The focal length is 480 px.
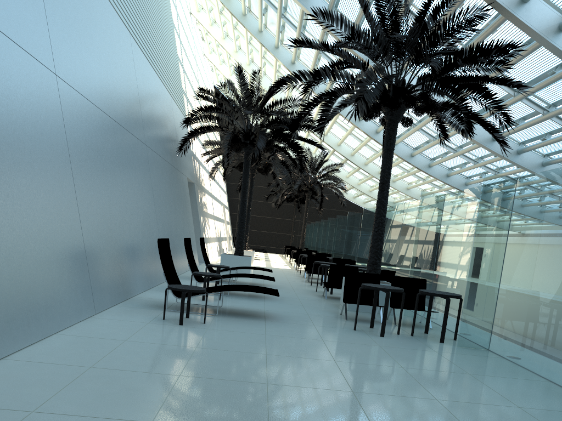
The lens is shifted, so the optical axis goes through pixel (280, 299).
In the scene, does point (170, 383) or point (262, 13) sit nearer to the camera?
point (170, 383)

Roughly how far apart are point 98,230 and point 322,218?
1348 inches

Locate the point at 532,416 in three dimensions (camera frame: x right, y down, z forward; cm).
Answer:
(231, 108, 440)

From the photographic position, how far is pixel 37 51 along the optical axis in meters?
5.92

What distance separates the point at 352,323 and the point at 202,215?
541 inches

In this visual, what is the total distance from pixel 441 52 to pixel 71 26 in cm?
650

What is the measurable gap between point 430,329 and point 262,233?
3247 centimetres

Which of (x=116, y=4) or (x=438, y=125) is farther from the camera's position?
(x=438, y=125)

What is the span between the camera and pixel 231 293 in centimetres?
1093

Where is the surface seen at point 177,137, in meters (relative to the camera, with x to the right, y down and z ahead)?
(-3.55, -5.54, 16.40)

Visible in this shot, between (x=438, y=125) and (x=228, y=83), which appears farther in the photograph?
(x=228, y=83)

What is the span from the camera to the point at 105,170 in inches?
318

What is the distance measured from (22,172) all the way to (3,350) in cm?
201

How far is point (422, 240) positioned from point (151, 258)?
5.89 metres

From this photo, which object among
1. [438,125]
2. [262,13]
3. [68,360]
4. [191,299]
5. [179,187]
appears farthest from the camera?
[262,13]

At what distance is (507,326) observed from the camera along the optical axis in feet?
22.8

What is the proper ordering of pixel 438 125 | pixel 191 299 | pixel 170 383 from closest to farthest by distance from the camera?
pixel 170 383, pixel 191 299, pixel 438 125

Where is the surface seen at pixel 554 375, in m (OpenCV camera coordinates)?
(3.30, 0.92, 5.79)

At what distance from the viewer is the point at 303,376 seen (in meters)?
4.88

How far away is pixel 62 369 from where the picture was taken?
14.1 feet

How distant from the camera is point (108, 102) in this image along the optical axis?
8694 millimetres

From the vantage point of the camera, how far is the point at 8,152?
493 centimetres

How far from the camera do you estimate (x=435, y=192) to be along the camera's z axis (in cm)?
2581
